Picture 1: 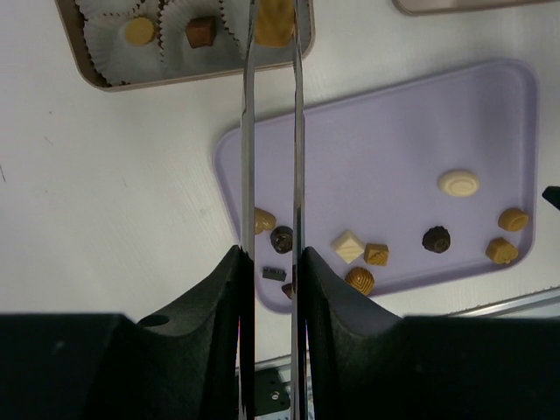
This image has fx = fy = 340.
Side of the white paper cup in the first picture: left.
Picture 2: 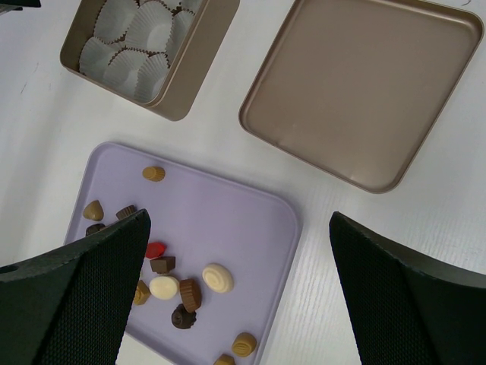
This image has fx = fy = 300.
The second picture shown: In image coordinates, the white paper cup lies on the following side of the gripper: left.
